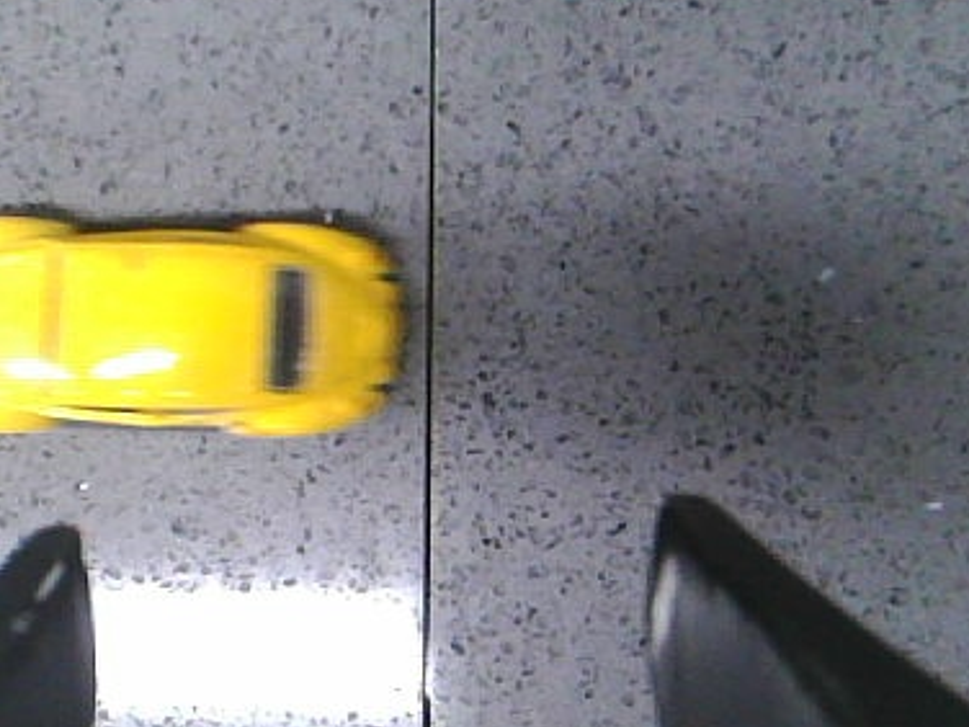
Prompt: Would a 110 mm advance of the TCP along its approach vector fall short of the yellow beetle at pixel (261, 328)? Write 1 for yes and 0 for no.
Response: 1

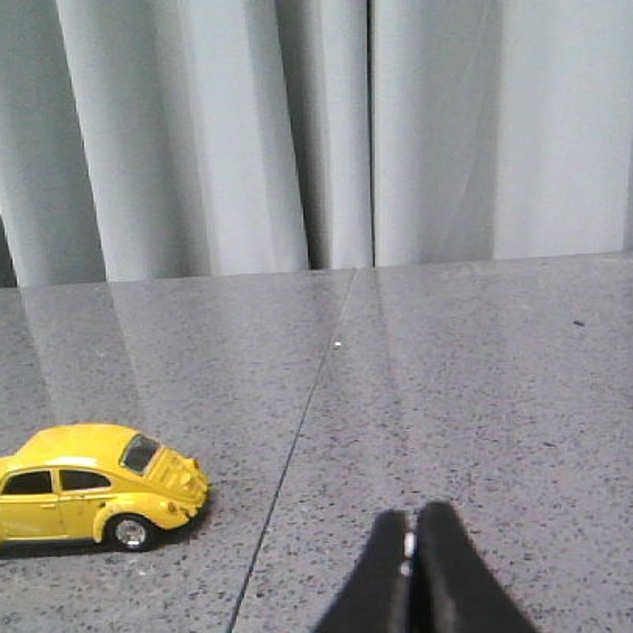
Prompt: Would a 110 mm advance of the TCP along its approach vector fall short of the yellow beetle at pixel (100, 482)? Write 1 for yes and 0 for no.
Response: 1

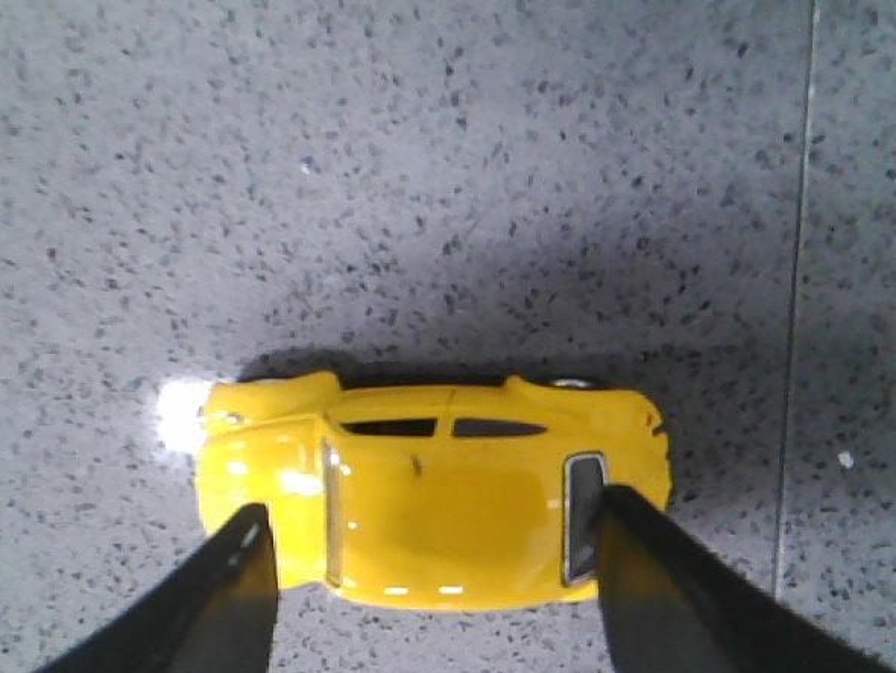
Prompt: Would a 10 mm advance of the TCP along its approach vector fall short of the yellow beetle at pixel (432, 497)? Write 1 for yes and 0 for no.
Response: 1

